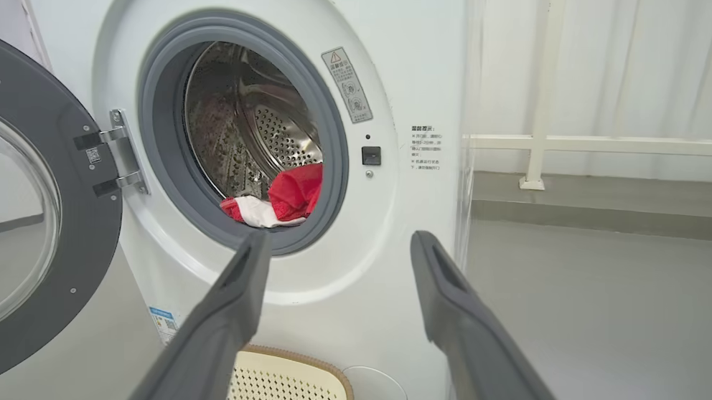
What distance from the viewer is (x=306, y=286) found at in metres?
0.534

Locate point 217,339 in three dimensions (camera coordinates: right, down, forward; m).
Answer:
(-0.029, 0.029, 0.070)

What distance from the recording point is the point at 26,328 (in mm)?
440

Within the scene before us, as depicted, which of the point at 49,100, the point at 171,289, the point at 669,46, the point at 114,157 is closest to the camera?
the point at 49,100

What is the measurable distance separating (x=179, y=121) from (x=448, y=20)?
0.453 m

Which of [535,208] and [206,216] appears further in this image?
[535,208]

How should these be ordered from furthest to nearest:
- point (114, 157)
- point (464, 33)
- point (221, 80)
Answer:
1. point (221, 80)
2. point (114, 157)
3. point (464, 33)

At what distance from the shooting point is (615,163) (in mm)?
1267

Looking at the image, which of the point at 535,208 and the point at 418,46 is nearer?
the point at 418,46

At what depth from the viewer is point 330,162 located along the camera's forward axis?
43.0 cm

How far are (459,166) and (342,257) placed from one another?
0.205 meters

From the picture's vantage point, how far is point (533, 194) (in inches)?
47.72

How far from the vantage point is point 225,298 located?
0.257 feet

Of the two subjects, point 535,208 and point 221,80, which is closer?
point 221,80

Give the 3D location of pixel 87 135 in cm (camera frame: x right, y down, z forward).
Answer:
(-39.4, -9.6, 48.4)

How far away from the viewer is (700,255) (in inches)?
38.20

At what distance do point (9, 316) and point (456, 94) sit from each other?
0.624 meters

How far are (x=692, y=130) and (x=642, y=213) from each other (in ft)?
0.967

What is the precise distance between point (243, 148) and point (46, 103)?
1.529 feet

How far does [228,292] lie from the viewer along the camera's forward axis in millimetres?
80

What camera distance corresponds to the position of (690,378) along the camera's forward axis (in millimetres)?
644

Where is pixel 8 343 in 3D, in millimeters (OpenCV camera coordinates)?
(-477, 198, 425)

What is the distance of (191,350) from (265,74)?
0.825m
